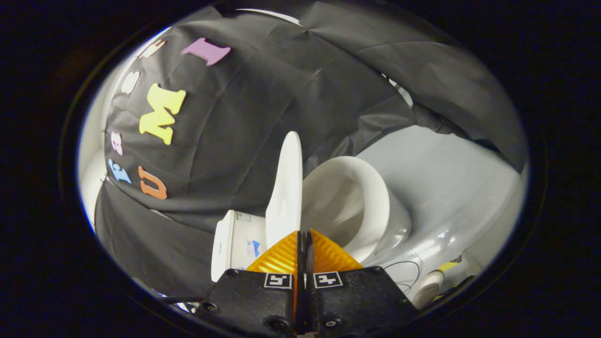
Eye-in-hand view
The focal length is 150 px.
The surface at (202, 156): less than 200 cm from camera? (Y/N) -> Y
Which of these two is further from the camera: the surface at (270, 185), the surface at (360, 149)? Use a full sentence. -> Depth comparison of the surface at (270, 185) and the surface at (360, 149): the farther is the surface at (270, 185).
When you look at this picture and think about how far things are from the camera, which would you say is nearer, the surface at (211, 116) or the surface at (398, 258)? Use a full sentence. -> The surface at (211, 116) and the surface at (398, 258) differ in depth, and the closer of them is the surface at (398, 258).
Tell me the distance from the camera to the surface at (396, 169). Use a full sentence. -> Seen from the camera, the surface at (396, 169) lies at a depth of 67.8 cm.
